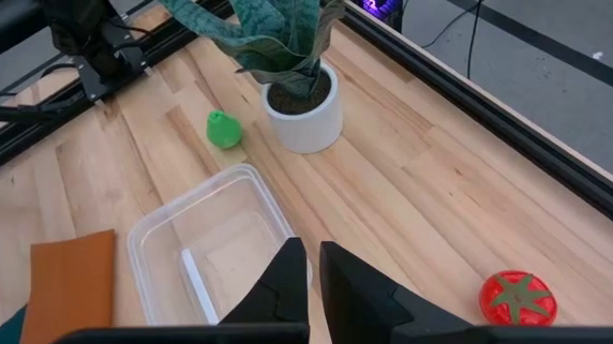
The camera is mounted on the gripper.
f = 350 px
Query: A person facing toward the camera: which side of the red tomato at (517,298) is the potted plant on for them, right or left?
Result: Right.
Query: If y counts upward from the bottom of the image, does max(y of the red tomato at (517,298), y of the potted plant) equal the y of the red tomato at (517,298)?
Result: No.
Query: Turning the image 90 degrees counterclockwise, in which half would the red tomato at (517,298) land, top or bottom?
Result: Top.
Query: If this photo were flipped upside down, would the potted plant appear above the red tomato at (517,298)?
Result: No.
